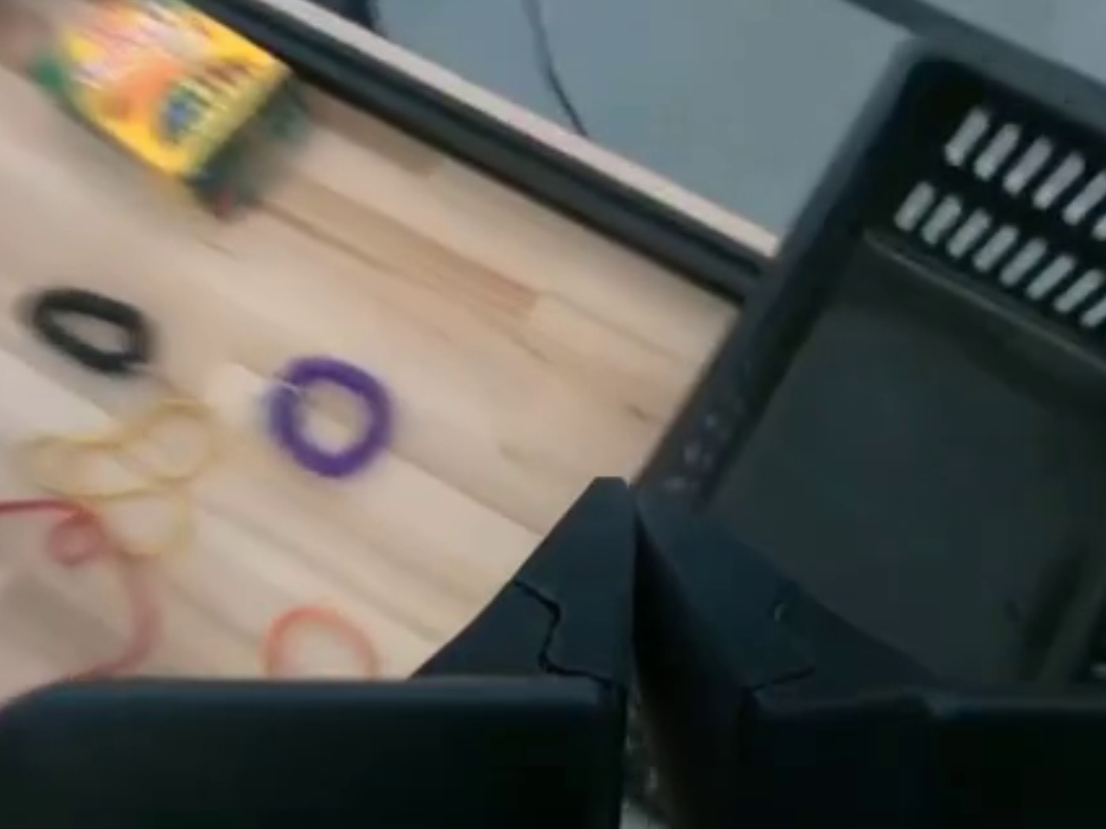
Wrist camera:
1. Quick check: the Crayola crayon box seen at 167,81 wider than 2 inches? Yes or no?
yes
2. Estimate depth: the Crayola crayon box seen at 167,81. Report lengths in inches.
15.0 inches
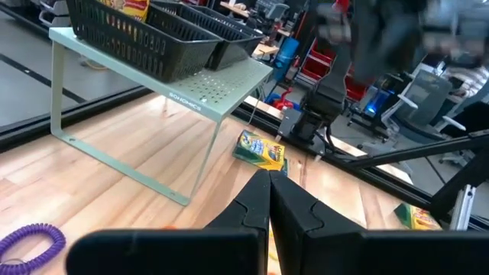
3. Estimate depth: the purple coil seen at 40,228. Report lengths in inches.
9.7 inches
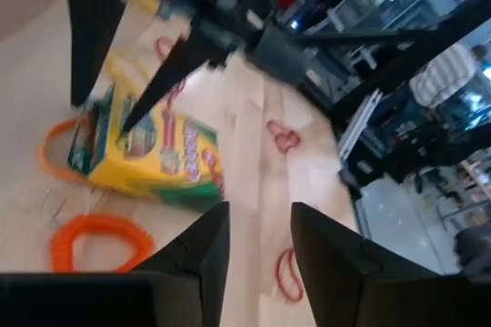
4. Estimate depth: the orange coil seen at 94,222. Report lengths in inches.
6.9 inches
